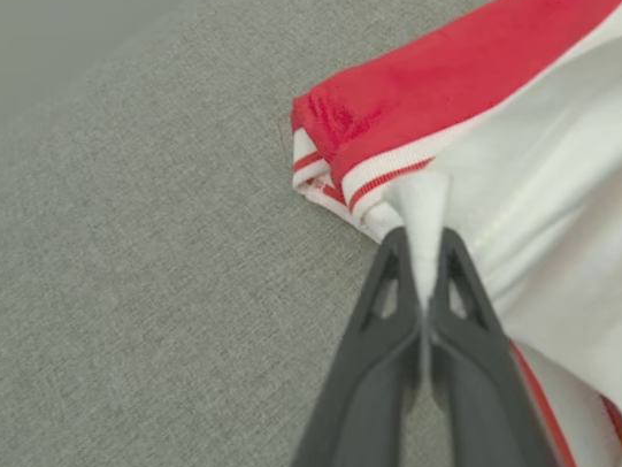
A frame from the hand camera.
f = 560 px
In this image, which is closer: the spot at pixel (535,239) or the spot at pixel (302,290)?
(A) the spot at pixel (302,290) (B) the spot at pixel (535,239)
B
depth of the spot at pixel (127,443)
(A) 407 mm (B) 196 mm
B
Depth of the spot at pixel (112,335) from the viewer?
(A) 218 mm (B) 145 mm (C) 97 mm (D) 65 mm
A
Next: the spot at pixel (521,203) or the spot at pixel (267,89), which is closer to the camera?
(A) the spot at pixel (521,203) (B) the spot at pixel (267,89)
A
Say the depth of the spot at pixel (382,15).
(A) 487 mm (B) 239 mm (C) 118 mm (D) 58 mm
B
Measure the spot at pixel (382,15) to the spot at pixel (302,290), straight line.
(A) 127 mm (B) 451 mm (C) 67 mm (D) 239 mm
A
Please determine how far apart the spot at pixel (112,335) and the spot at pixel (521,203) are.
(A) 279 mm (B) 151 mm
B
